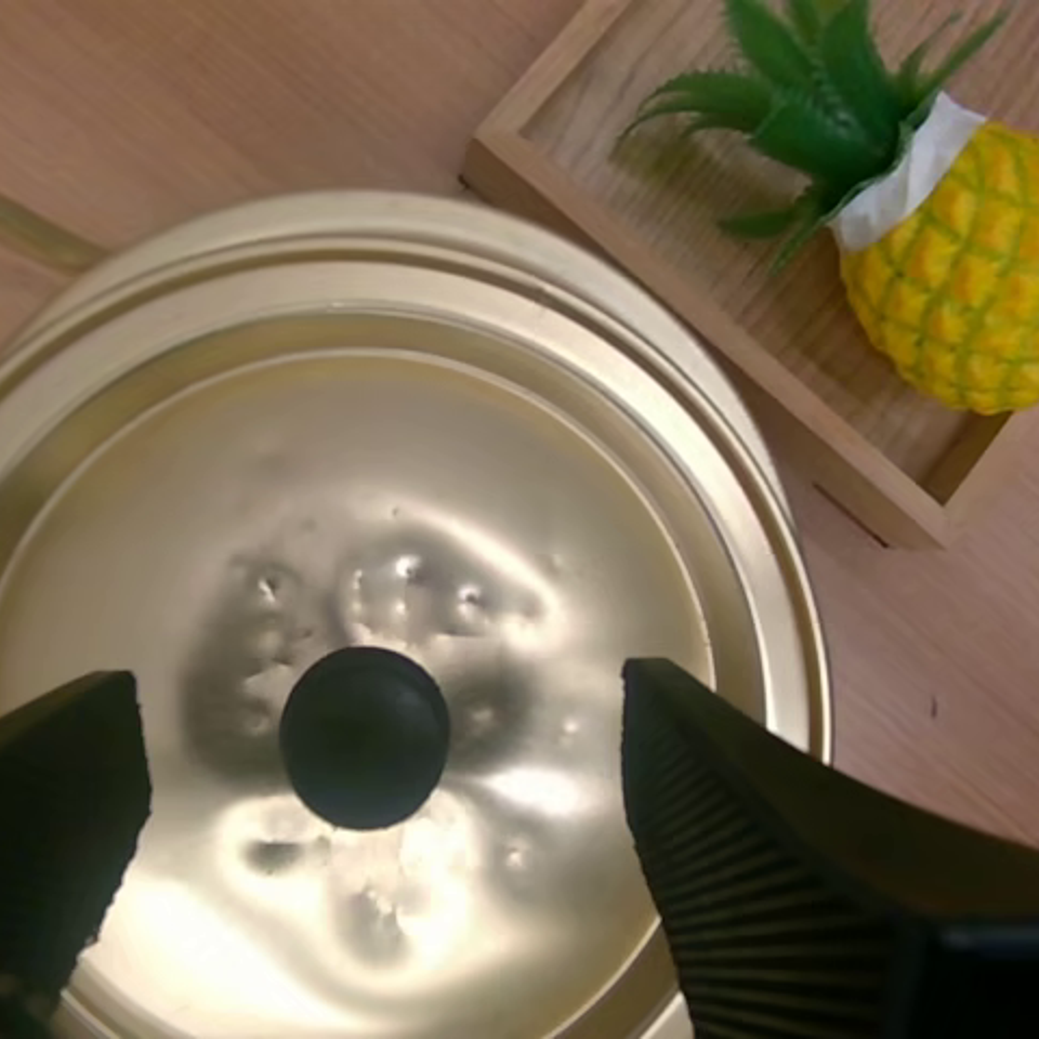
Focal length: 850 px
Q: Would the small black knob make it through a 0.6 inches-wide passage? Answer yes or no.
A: No
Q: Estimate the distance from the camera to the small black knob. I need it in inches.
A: 5.2 inches
